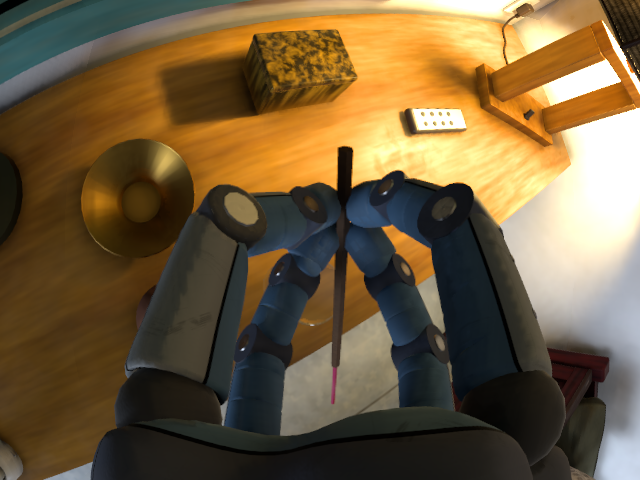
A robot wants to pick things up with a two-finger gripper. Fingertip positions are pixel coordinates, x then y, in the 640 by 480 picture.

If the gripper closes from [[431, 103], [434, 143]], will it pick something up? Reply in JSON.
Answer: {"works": true}

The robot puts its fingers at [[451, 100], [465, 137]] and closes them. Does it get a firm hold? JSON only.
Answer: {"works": false, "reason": "off_balance"}

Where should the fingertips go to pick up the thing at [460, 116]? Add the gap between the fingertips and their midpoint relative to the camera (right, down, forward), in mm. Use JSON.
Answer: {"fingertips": [[429, 104], [441, 140]], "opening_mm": 62, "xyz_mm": [186, -189, 476]}

